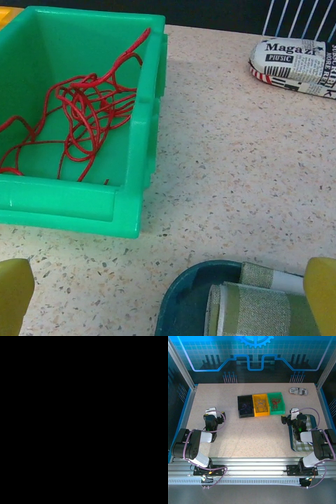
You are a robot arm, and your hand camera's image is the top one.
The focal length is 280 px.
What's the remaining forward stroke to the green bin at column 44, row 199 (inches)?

2.4 in

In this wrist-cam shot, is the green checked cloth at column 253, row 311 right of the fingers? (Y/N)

Y

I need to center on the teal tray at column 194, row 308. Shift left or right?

right

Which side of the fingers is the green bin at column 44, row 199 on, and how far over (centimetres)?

6.8 cm to the left

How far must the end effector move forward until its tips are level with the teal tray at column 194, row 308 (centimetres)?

3.3 cm

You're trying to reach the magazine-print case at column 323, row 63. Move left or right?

right

